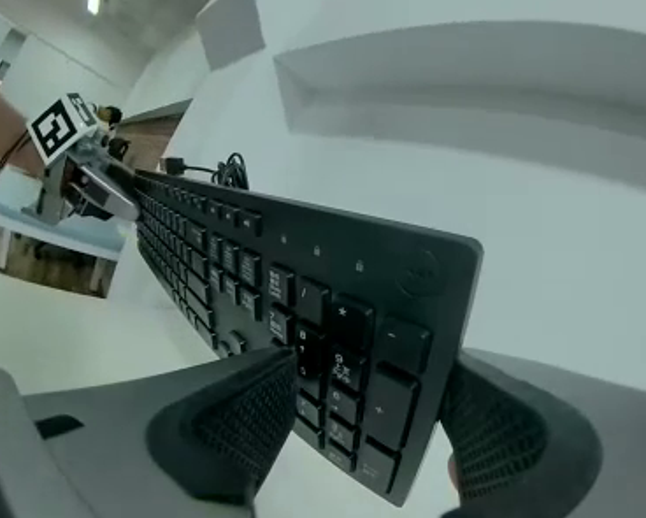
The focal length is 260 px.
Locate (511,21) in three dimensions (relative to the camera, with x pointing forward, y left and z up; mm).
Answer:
(225, -259, 335)

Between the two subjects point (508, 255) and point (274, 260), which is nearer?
point (274, 260)

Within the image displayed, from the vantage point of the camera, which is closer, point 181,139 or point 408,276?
point 408,276

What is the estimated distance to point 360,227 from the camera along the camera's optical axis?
78mm

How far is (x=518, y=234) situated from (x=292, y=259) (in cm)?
38.5

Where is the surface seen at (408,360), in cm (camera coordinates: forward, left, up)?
(7.7, -2.5, -3.2)

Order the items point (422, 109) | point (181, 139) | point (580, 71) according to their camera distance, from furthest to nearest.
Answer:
point (181, 139)
point (422, 109)
point (580, 71)

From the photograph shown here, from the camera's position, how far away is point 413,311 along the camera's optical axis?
7.3 centimetres

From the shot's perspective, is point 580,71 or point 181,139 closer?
point 580,71

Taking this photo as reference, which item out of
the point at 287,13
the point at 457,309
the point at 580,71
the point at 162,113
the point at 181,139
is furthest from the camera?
the point at 162,113

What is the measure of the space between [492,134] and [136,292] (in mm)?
884

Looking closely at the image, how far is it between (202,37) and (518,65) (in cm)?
101.3

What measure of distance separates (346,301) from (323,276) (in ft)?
0.04

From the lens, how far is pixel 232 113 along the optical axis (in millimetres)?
598

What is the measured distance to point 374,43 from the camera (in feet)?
1.35

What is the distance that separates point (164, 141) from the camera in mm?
1586

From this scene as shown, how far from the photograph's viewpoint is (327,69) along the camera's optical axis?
1.855 ft

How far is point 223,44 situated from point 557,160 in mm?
969

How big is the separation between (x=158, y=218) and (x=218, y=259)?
0.299ft

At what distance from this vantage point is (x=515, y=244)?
0.33 meters

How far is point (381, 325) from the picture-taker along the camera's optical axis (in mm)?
80

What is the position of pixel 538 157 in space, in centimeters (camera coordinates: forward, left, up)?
(32.3, -34.8, 15.9)

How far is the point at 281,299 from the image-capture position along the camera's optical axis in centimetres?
10.6
